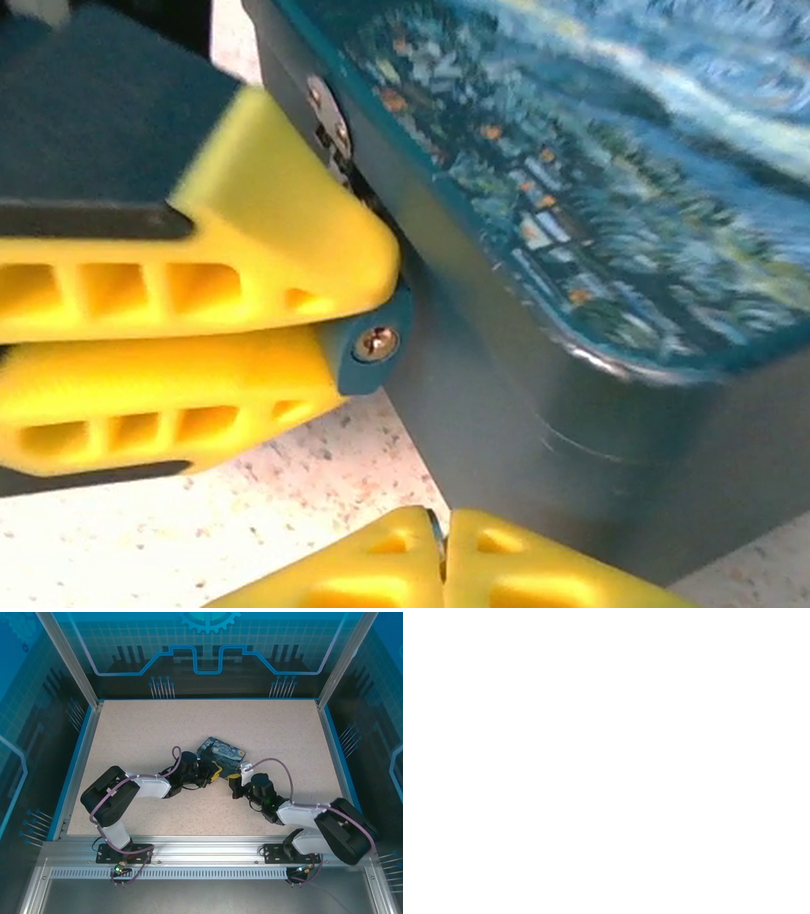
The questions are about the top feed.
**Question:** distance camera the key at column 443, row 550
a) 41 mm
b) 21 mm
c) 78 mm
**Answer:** c

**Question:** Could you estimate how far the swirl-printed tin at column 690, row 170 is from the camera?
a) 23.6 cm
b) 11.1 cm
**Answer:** b

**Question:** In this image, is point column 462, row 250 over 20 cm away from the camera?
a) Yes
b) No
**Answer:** b

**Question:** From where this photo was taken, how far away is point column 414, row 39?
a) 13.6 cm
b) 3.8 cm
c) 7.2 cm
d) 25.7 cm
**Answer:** a

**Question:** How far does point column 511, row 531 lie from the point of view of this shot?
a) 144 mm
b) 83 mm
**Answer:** b

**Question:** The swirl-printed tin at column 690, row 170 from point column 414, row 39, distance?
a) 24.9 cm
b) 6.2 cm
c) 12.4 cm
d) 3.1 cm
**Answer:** b

